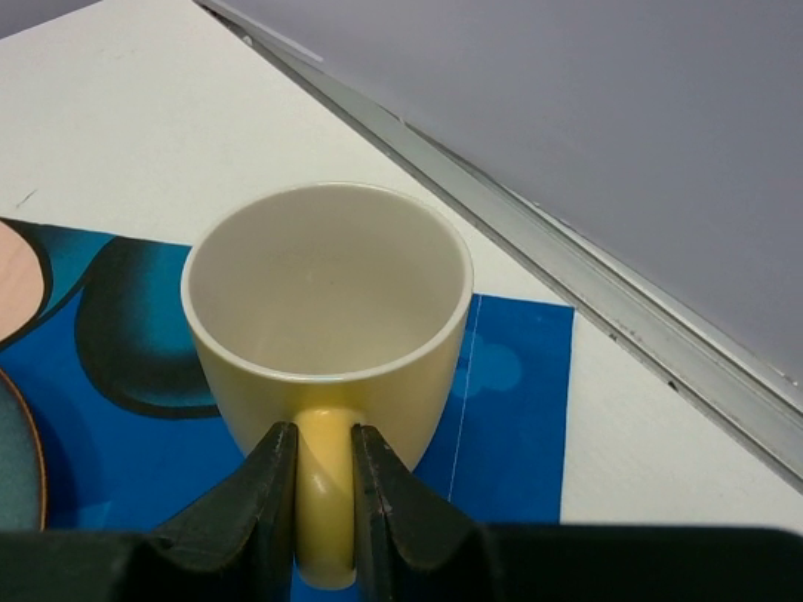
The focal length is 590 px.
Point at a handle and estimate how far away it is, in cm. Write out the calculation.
Pixel: (323, 466)
Endpoints: (326, 408), (326, 589)
Size in the image = 589 - 408 = 181 px
True size ≈ 3.9 cm
Depth = focal length · true size / size in the image = 590 · 3.9 / 181 = 12.7 cm
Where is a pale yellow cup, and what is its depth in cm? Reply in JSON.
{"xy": [326, 292], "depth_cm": 19.6}
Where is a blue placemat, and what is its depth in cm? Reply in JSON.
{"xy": [102, 366], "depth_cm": 27.2}
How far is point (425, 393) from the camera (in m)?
0.150
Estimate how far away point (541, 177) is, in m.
0.306
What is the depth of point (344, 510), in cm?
12.0
